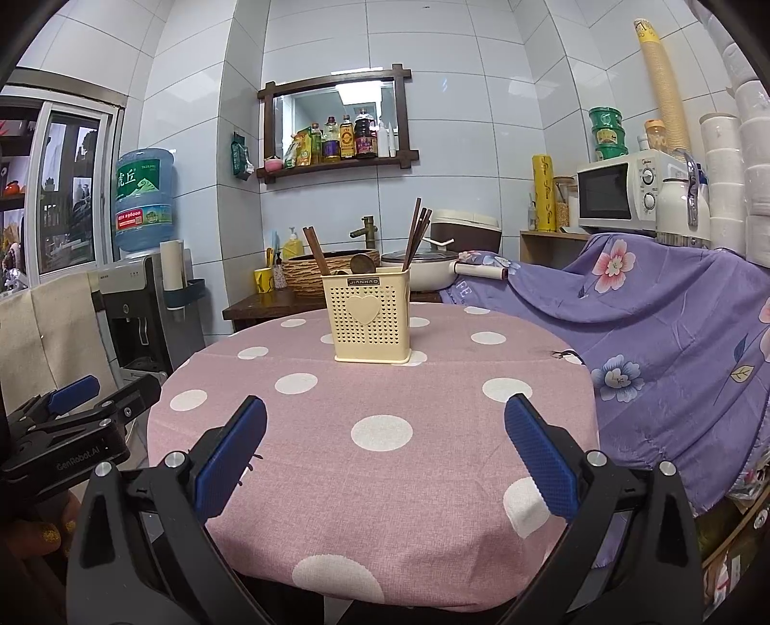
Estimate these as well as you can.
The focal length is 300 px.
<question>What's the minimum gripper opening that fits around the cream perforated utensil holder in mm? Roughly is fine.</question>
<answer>~133 millimeters</answer>
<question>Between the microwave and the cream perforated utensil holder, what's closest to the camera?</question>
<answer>the cream perforated utensil holder</answer>
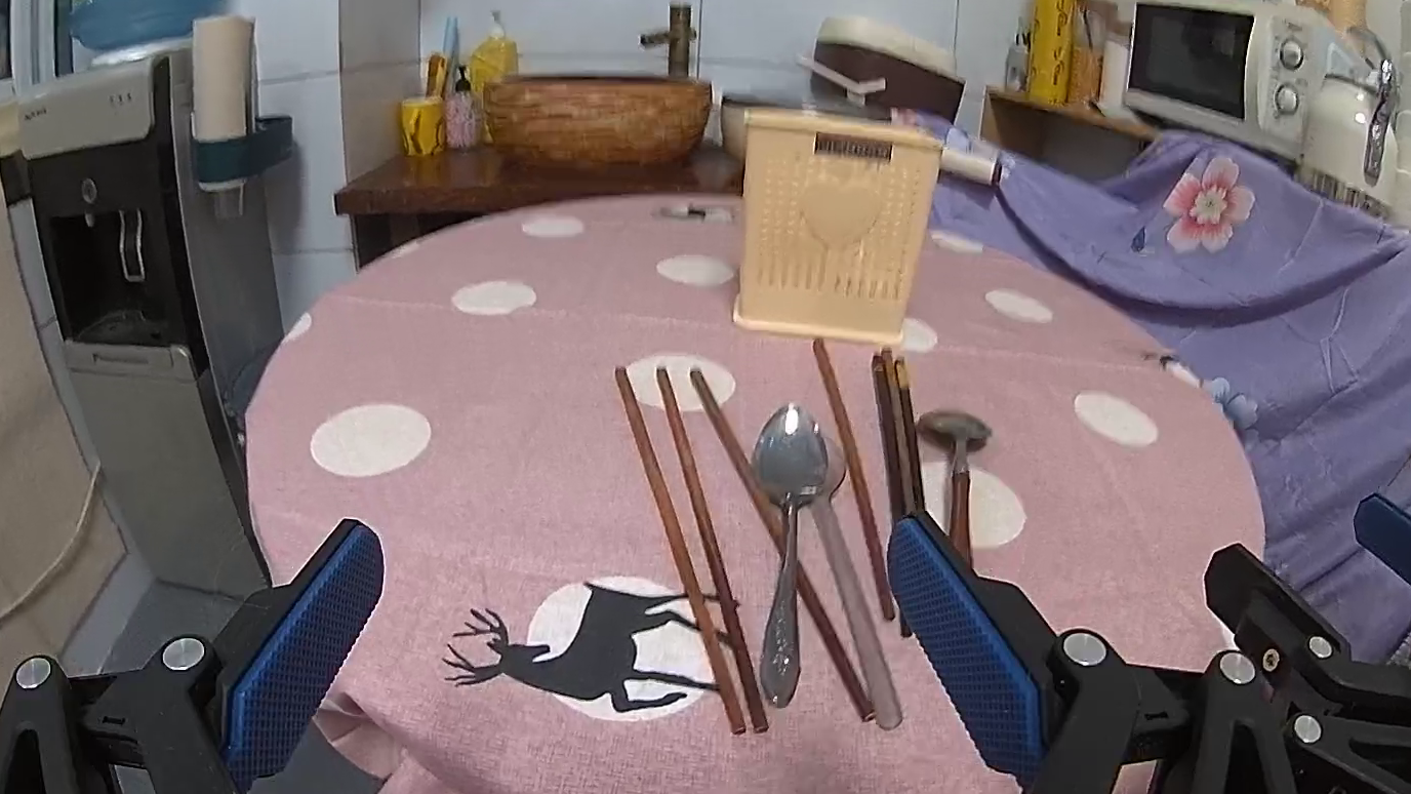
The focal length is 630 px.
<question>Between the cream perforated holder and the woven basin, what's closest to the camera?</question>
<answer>the cream perforated holder</answer>
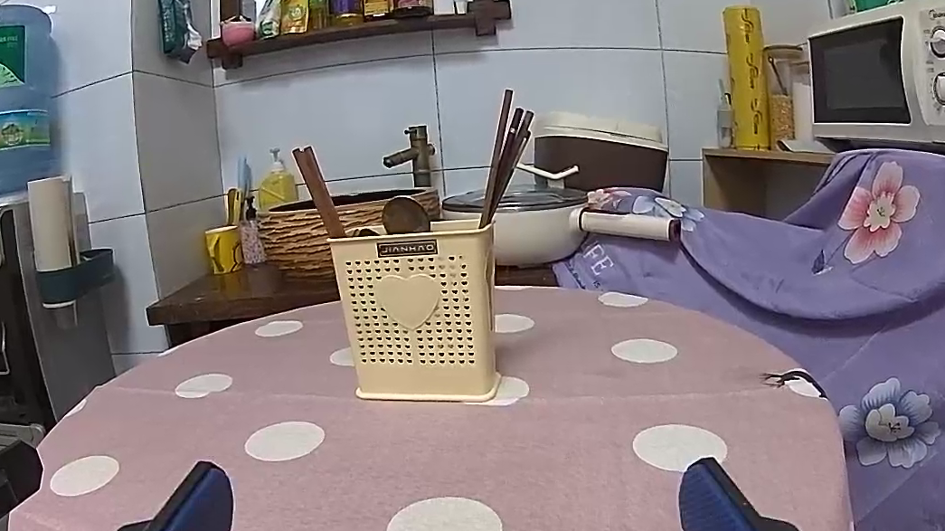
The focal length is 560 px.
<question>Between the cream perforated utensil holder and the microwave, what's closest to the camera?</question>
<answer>the cream perforated utensil holder</answer>
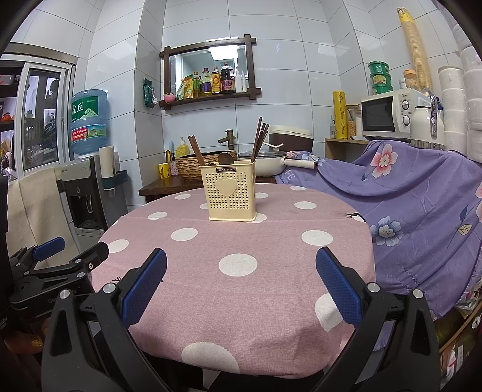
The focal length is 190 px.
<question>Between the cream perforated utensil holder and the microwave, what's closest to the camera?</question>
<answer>the cream perforated utensil holder</answer>
